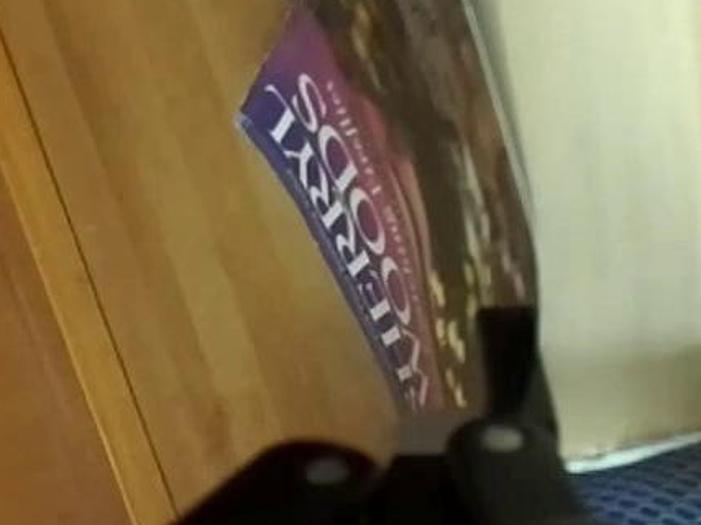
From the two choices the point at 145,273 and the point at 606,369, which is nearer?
the point at 606,369

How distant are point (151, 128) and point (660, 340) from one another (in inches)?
11.88

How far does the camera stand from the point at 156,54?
408mm

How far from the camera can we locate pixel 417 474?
0.127 m

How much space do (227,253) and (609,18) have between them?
0.279 metres

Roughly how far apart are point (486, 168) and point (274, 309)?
255 mm

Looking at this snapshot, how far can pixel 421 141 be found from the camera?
0.166 m

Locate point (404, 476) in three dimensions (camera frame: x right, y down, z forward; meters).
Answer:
(0.006, 0.023, 0.128)

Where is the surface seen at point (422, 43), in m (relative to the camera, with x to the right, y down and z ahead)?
(0.010, -0.029, 0.158)

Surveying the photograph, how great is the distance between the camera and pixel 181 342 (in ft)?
1.470

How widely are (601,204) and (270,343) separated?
0.888 feet

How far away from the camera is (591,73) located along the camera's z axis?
0.463 feet

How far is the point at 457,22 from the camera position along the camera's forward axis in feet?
0.481

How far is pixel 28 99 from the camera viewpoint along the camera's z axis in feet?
1.596

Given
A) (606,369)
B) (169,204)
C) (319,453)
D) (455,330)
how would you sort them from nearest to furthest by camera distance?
(319,453) → (606,369) → (455,330) → (169,204)

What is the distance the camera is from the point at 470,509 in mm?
112

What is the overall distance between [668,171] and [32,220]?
1.242 feet

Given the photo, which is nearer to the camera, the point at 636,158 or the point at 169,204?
the point at 636,158

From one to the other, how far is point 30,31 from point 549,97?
0.366 m

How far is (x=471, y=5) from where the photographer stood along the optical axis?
0.476ft

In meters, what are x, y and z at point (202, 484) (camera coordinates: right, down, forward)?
(-0.056, 0.085, 0.465)

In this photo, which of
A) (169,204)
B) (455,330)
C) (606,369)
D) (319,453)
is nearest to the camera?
(319,453)
